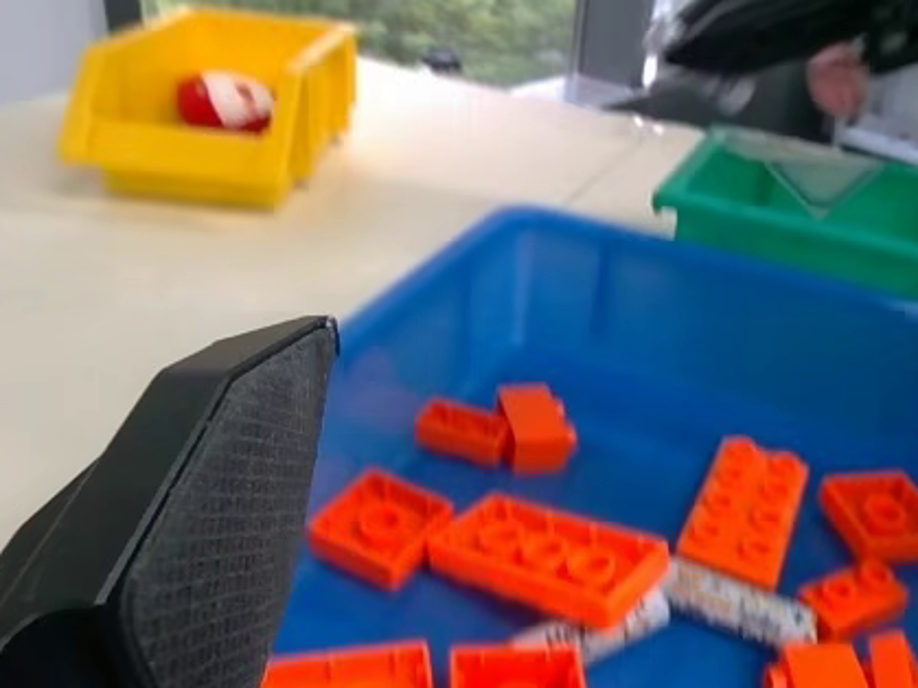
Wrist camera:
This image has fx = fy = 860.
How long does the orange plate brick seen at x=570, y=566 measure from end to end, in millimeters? Looks like 61 mm.
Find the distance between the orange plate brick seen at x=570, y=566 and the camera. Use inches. Around 9.1 in.
